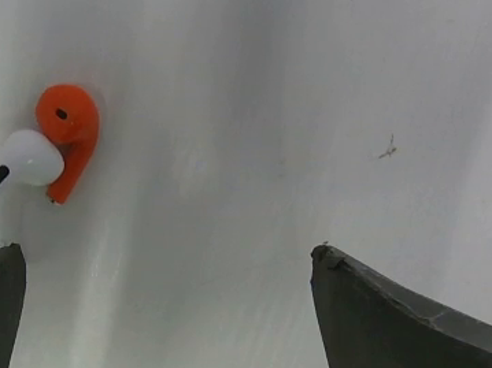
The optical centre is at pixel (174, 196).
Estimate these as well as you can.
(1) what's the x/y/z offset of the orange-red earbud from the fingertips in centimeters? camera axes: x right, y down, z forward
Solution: (-2.6, -3.9, -1.2)
